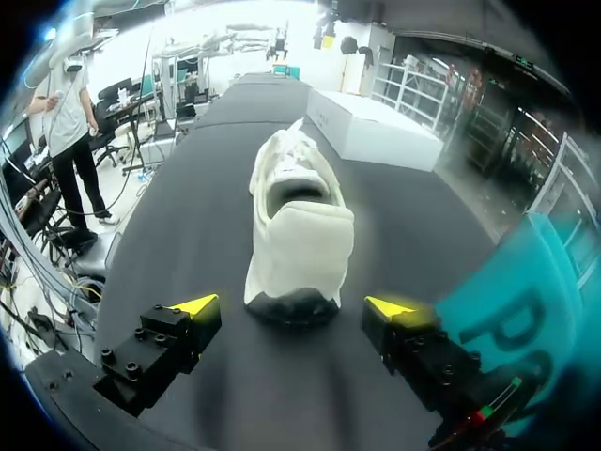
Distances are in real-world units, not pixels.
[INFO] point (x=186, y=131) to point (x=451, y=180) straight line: 3727 millimetres
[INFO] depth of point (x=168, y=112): 1513 millimetres
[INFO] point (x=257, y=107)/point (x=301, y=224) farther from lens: point (x=257, y=107)
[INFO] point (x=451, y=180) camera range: 2288 millimetres
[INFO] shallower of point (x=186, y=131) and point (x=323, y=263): point (x=323, y=263)
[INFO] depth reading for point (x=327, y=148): 428 millimetres
